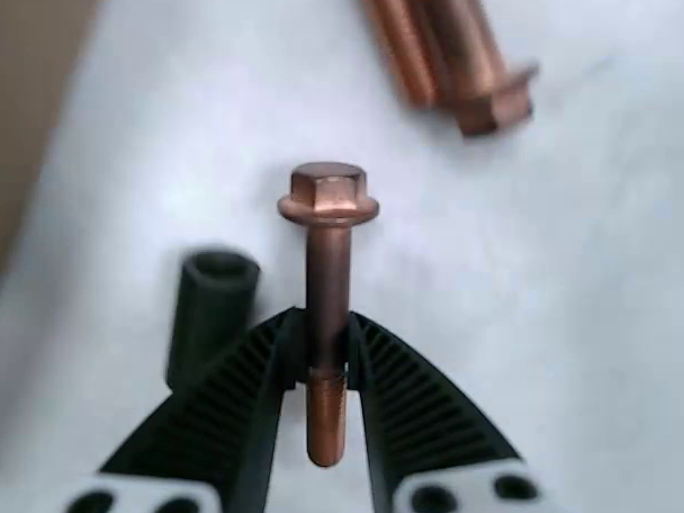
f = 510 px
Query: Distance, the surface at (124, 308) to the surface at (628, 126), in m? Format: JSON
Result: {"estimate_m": 0.127}
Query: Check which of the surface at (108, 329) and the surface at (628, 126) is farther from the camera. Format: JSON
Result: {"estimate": "surface at (108, 329)"}
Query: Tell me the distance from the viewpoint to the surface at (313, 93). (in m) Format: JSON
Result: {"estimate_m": 0.109}
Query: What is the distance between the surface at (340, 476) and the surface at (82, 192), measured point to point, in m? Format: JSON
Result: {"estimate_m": 0.106}
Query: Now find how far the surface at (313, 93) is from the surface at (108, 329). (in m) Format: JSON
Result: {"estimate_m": 0.080}
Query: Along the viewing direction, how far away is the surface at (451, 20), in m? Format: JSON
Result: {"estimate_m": 0.091}
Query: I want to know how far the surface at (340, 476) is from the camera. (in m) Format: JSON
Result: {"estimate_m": 0.153}
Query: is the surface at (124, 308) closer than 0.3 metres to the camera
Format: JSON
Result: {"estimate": true}
